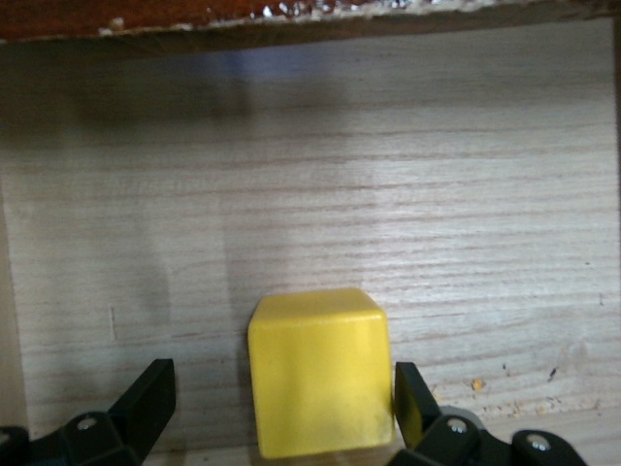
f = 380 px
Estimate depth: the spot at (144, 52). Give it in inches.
Around 3.9 in.
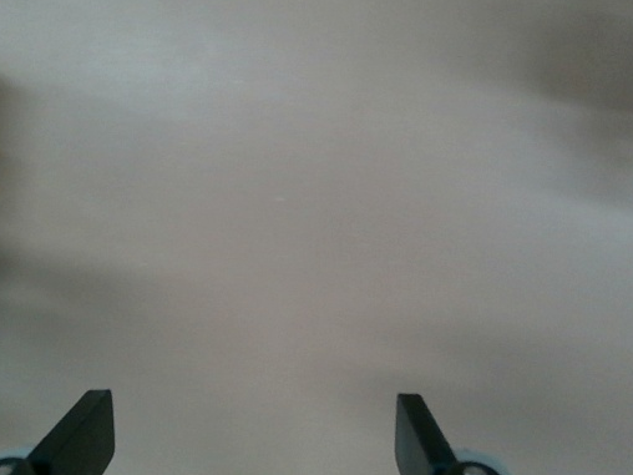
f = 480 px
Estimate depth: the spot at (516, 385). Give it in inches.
Around 23.6 in.
